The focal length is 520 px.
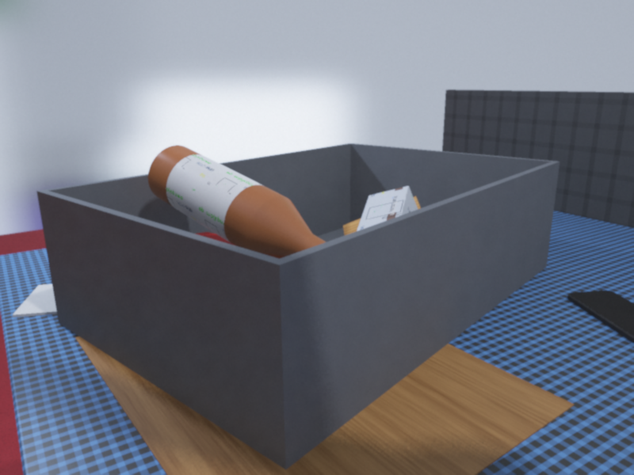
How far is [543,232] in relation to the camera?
79.4 cm

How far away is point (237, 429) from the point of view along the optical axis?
0.44m

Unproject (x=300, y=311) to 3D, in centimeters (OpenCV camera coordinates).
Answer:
(-1.2, 5.5, 38.6)

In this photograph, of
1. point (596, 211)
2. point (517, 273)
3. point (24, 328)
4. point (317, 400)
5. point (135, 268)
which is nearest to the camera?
point (317, 400)

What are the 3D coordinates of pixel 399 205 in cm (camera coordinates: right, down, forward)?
(11.3, -4.4, 72.0)

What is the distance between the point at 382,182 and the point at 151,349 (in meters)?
0.61

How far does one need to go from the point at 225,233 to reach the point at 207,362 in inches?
6.89

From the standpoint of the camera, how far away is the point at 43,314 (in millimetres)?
687

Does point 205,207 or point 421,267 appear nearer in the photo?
point 421,267

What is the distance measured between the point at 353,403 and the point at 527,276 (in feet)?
1.40

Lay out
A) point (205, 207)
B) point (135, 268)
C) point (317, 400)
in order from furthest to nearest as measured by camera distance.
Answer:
point (205, 207), point (135, 268), point (317, 400)

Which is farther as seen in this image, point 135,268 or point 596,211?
point 596,211

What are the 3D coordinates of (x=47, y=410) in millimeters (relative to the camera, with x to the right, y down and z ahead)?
(-251, 161, 487)

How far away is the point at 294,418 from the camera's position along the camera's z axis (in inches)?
15.92

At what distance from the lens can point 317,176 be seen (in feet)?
3.19

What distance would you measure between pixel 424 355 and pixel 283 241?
19.4cm

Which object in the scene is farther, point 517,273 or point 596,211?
point 596,211

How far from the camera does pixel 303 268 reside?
379 millimetres

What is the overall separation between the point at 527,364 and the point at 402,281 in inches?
7.20

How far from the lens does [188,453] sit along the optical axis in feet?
1.40

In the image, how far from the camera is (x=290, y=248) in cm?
54.5

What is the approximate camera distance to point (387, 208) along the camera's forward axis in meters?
0.73

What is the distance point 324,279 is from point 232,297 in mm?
72
